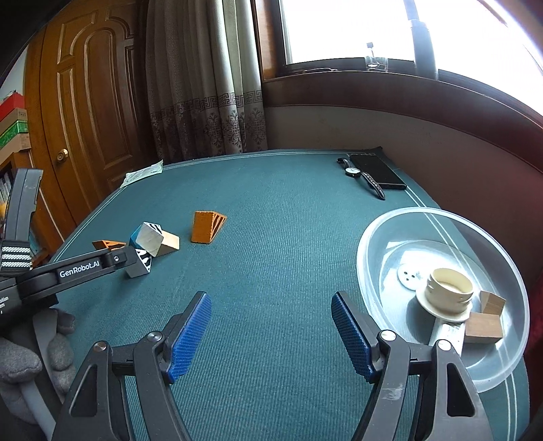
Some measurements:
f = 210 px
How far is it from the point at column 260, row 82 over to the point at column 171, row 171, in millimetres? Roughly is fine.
461mm
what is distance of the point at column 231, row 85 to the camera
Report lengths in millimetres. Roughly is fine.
584mm
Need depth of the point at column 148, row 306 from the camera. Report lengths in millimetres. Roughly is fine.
185mm
